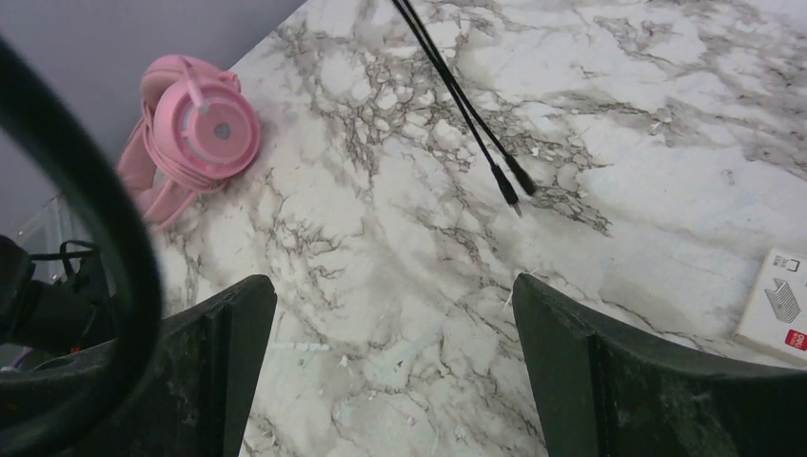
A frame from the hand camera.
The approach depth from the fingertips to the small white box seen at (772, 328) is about 0.015 metres.
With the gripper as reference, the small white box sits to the right.
